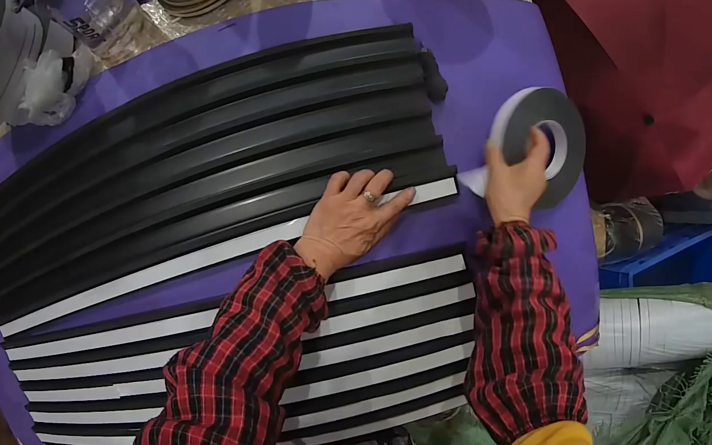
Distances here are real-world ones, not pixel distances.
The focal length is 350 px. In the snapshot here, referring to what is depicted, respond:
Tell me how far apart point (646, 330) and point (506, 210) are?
55.6 cm

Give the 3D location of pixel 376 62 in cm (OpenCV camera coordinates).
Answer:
(2.0, -19.9, 40.5)

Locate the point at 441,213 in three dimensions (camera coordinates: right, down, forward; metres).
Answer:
(0.109, -0.012, 0.440)

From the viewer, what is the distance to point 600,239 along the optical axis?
0.891 m

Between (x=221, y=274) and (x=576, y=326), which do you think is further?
(x=576, y=326)

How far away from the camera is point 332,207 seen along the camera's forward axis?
382 millimetres

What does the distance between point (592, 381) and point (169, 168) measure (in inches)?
43.49

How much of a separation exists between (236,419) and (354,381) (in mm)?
223

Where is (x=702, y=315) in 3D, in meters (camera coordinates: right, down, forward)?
(0.740, 0.188, 0.463)

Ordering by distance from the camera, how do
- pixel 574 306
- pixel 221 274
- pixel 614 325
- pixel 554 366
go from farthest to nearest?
1. pixel 614 325
2. pixel 574 306
3. pixel 221 274
4. pixel 554 366

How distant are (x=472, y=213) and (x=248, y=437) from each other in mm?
365

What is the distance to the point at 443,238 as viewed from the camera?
43.2cm

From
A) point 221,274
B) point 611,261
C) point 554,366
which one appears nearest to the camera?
point 554,366

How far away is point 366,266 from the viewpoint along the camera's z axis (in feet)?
1.403

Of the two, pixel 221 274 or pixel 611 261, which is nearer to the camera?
pixel 221 274

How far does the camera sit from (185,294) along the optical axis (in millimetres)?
392

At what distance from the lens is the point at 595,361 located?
0.621 meters

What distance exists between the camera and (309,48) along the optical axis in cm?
39.8

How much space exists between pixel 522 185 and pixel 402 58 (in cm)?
21.5

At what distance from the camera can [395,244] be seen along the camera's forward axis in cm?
43.4

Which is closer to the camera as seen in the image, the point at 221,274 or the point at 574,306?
the point at 221,274

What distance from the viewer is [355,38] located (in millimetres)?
400

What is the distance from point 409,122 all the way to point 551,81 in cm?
26.1
